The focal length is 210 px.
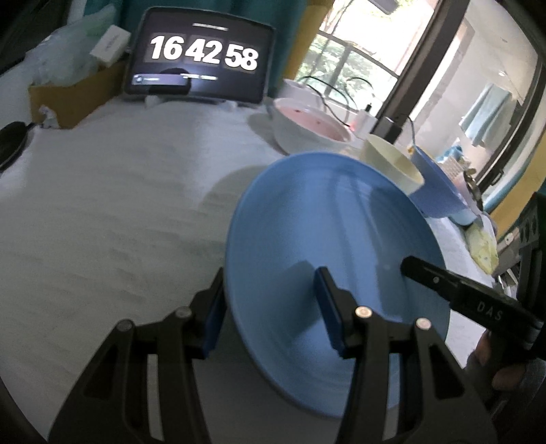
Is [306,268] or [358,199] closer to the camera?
[306,268]

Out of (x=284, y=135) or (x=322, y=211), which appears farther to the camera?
(x=284, y=135)

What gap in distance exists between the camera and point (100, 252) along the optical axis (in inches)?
4.30

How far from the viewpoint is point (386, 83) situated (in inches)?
62.96

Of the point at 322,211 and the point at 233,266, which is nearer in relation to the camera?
the point at 233,266

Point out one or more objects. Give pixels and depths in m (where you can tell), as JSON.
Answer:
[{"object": "large blue plate", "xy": [328, 239], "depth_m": 0.152}, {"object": "yellow packet", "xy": [481, 246]}, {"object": "cardboard box", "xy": [72, 92]}]

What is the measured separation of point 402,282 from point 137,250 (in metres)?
0.214

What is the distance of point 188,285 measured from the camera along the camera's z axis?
0.408ft

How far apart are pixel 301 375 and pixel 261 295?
49 mm

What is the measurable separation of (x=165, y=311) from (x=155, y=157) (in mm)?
151

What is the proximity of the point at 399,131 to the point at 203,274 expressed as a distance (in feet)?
1.595

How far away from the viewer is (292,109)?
0.290 m

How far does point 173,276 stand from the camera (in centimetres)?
12.4

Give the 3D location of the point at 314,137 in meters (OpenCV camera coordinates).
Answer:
(0.049, -0.095, 0.223)

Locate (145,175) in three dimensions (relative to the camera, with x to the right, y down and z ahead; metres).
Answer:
(-0.117, -0.042, 0.166)

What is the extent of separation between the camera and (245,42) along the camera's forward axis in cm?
26.6

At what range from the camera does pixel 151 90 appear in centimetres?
23.7

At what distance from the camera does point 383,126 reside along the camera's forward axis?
0.402m
